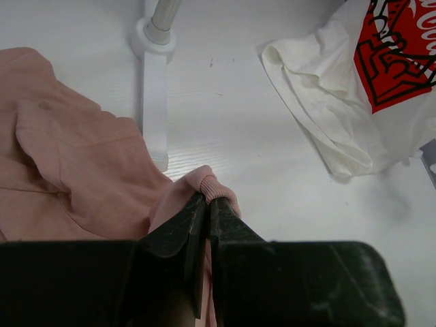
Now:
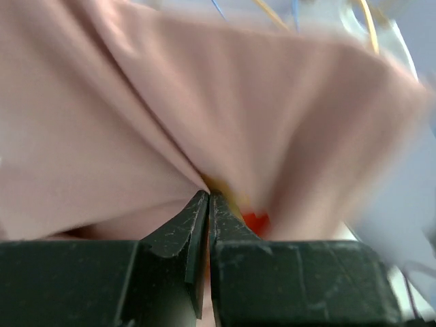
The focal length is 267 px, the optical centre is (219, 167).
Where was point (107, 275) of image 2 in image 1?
on the gripper
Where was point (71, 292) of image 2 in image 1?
on the gripper
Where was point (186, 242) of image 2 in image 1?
on the gripper
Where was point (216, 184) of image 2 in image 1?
moved
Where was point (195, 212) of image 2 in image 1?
on the gripper
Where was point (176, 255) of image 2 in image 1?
on the gripper
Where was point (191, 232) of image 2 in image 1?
on the gripper
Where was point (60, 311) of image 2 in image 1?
on the gripper
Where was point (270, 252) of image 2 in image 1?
on the gripper
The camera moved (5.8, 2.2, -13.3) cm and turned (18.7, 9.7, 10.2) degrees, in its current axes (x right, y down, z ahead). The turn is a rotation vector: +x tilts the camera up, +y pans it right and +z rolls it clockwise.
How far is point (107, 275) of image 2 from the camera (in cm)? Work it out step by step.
Match in image 1: it moves with the camera, so can't triangulate
Estimated depth ≈ 3.1 cm
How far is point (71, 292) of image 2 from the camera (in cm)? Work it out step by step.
Match in image 1: it moves with the camera, so can't triangulate
Estimated depth ≈ 3.0 cm
